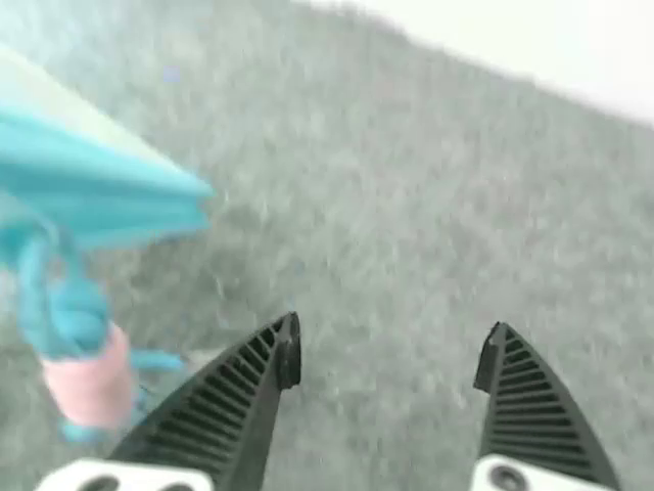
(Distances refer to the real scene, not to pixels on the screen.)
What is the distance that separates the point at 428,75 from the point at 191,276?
23.3cm

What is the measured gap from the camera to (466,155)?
12.18 inches

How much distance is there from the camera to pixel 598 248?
0.279m

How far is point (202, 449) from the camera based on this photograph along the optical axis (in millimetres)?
80

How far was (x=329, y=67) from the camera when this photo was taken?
34.5 cm

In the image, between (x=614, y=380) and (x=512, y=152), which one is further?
(x=512, y=152)

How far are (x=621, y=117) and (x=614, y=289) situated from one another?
0.157 m

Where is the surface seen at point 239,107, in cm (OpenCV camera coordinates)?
(-6.5, -9.4, 31.3)

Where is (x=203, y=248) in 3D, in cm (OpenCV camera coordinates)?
(-7.2, 0.1, 25.3)

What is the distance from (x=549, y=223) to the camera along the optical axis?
28.5 cm

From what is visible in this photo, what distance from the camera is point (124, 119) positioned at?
0.297 m

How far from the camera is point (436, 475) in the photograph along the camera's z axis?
0.669ft

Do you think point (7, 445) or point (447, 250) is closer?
point (7, 445)

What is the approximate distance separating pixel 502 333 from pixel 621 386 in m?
0.163

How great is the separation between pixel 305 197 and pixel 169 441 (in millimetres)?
207

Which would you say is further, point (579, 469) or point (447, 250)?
point (447, 250)

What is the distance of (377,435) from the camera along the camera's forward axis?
210mm
